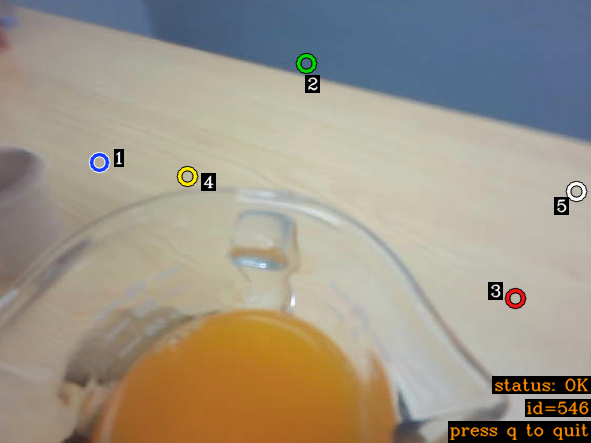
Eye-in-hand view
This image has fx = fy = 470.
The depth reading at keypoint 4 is 49.3 cm.
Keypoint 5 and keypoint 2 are 143.9 cm apart.
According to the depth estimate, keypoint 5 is 44.3 cm from the camera.
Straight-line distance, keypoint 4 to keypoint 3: 32.7 cm.
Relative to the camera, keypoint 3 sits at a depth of 36.0 cm.
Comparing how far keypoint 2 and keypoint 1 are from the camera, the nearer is keypoint 1.
